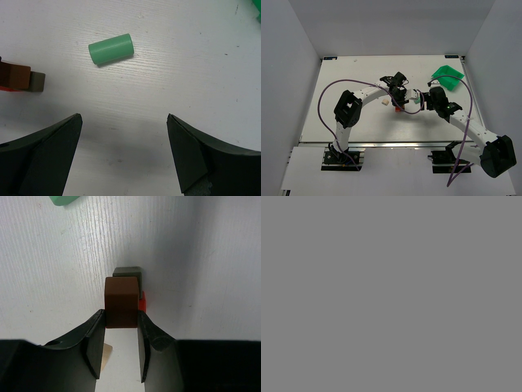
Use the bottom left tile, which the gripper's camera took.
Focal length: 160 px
[INFO] breadth of the dark brown block at column 121, row 300: 1.1in
[INFO] object length the dark brown block at column 121, row 300: 1.9in
[INFO] the grey-brown block at column 128, row 272 camera depth: 6.3in
